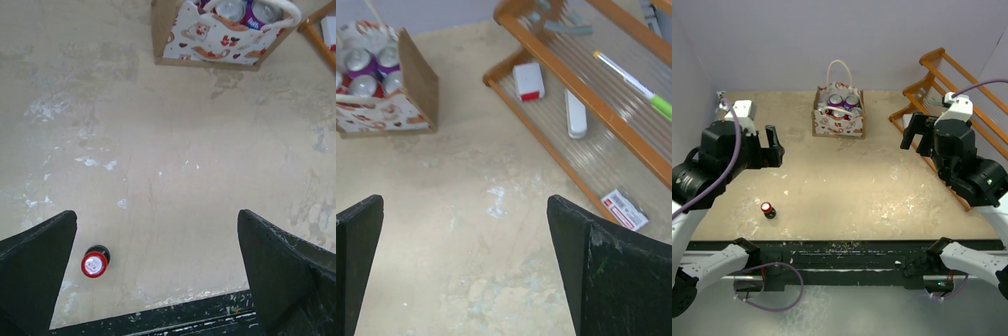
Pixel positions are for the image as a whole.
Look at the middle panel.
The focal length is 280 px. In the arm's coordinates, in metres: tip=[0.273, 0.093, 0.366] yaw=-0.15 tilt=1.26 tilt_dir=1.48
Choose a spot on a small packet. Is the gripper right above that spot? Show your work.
Small packet: pixel (625, 208)
Spot straight below the gripper: (505, 251)
Gap right in the image: about 0.198 m
Gap up in the image: about 0.060 m
Image right, in the arm's axes = (cos(yaw), sin(yaw)) = (cos(-0.15), sin(-0.15)) = (0.989, -0.149)
Image up, in the arm's axes = (-sin(yaw), cos(yaw)) = (0.149, 0.989)
Move = gap right * image right + gap up * image up = 0.198 * (0.989, -0.149) + 0.060 * (0.149, 0.989) = (0.205, 0.030) m
New position = tip + move = (0.273, 0.093) + (0.205, 0.030) = (0.478, 0.123) m
Length of the move = sqrt(0.205^2 + 0.030^2) = 0.207 m
Lined up (within 0.02 m)? 0.207 >= 0.02, so no
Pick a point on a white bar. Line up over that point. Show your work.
White bar: pixel (575, 112)
Spot straight below the gripper: (505, 251)
Gap right in the image: about 0.139 m
Gap up in the image: about 0.230 m
Image right, in the arm's axes = (cos(yaw), sin(yaw)) = (cos(-0.15), sin(-0.15)) = (0.989, -0.149)
Image up, in the arm's axes = (-sin(yaw), cos(yaw)) = (0.149, 0.989)
Move = gap right * image right + gap up * image up = 0.139 * (0.989, -0.149) + 0.230 * (0.149, 0.989) = (0.172, 0.207) m
New position = tip + move = (0.273, 0.093) + (0.172, 0.207) = (0.445, 0.300) m
Length of the move = sqrt(0.172^2 + 0.207^2) = 0.269 m
Lined up already (within 0.02 m)? 0.269 >= 0.02, so no
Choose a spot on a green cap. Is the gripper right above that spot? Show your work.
Green cap: pixel (666, 108)
Spot straight below the gripper: (505, 251)
Gap right in the image: about 0.219 m
Gap up in the image: about 0.156 m
Image right, in the arm's axes = (cos(yaw), sin(yaw)) = (cos(-0.15), sin(-0.15)) = (0.989, -0.149)
Image up, in the arm's axes = (-sin(yaw), cos(yaw)) = (0.149, 0.989)
Move = gap right * image right + gap up * image up = 0.219 * (0.989, -0.149) + 0.156 * (0.149, 0.989) = (0.240, 0.122) m
New position = tip + move = (0.273, 0.093) + (0.240, 0.122) = (0.513, 0.215) m
Length of the move = sqrt(0.240^2 + 0.122^2) = 0.269 m
Lined up (within 0.02 m)? 0.269 >= 0.02, so no
